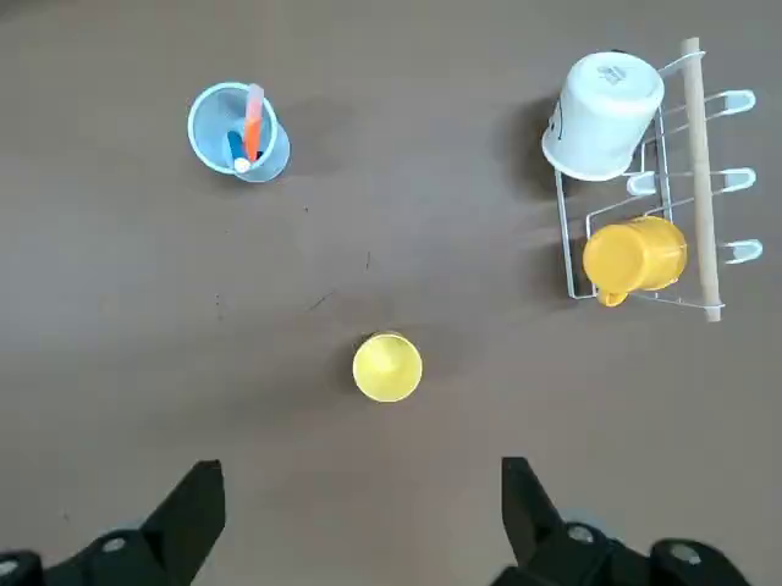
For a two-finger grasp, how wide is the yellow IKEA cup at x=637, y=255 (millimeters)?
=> About 68 millimeters.
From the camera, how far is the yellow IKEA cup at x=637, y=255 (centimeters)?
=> About 42.8 centimeters.
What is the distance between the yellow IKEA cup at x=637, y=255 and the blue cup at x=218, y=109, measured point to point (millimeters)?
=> Around 442 millimeters, point to point.
